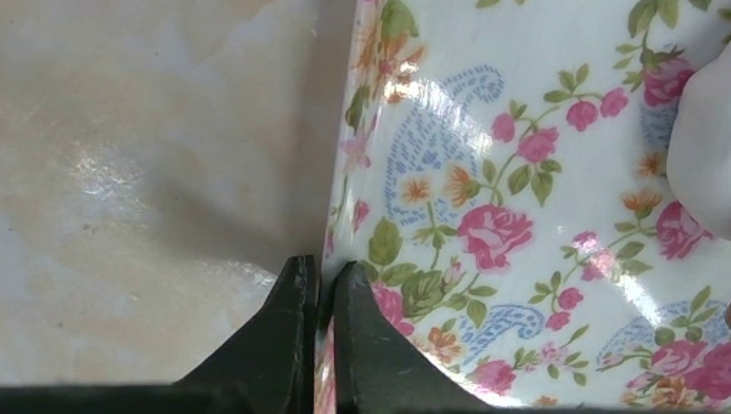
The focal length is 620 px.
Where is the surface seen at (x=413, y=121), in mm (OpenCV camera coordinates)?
(10, -19, 135)

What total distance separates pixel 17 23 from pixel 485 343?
135 mm

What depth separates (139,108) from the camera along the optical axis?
0.404 feet

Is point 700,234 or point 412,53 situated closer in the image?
point 412,53

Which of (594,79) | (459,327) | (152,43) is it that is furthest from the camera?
(459,327)

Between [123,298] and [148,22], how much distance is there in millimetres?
66

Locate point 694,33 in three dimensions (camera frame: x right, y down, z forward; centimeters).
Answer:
(7.2, -3.8, 14.0)

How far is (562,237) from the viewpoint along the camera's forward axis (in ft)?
0.525

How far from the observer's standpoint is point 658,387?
0.647ft

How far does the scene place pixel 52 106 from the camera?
0.119 meters

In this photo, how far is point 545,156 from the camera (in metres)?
0.147

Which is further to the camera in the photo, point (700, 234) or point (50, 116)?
point (700, 234)

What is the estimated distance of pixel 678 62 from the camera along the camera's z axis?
14.3cm

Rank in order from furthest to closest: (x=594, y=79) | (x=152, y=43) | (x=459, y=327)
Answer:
(x=459, y=327)
(x=594, y=79)
(x=152, y=43)

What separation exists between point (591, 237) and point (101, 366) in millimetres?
128

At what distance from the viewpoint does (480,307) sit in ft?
0.543

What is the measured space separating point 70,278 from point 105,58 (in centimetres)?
5.3

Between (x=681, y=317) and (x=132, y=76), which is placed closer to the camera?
(x=132, y=76)

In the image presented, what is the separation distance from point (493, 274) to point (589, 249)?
0.085ft

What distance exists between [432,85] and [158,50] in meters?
0.057

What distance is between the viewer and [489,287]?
163 mm

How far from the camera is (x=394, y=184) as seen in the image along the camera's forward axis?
0.466 feet

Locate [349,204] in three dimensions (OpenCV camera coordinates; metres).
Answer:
(-0.004, -0.001, 0.141)
